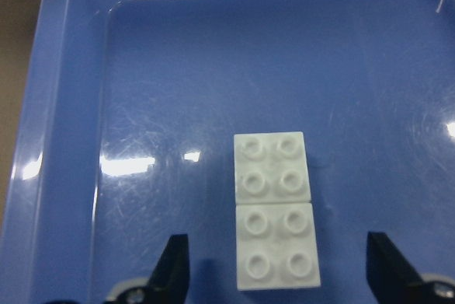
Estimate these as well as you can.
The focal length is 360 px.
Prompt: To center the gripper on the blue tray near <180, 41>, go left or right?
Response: left

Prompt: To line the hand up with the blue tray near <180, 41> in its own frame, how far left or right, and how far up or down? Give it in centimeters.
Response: left 5.3 cm, up 9.6 cm

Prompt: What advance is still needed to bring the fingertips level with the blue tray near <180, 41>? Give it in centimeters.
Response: about 6.5 cm

